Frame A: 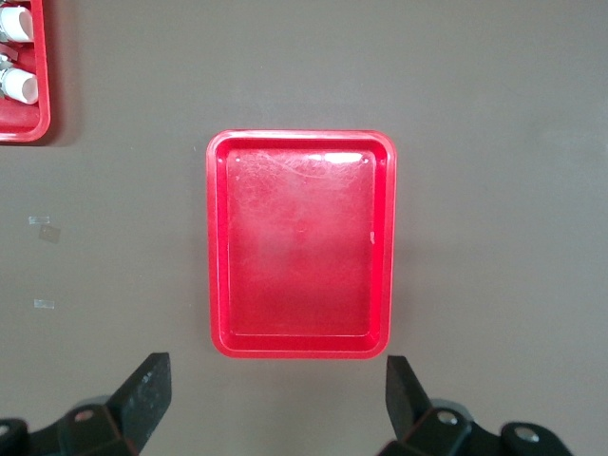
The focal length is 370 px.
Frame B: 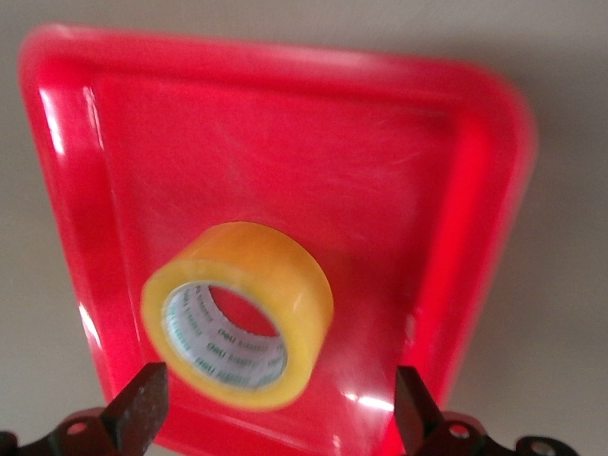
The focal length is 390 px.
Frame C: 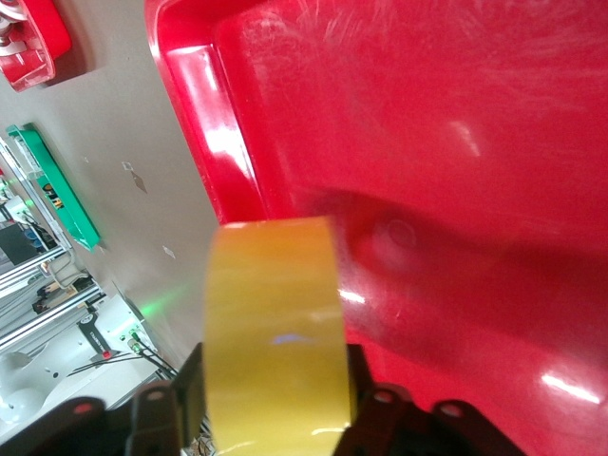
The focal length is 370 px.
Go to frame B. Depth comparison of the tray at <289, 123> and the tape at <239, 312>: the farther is the tape.
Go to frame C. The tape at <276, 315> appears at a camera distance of 13 cm.
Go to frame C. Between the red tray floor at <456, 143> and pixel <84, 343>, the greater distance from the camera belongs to pixel <84, 343>.
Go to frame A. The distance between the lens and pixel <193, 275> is 56 cm.
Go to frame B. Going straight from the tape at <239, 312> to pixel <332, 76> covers 18 cm.
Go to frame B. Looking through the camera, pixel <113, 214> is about 28 cm away.
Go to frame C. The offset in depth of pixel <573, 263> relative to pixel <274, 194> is -12 cm.
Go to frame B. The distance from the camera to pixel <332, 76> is 17 cm.
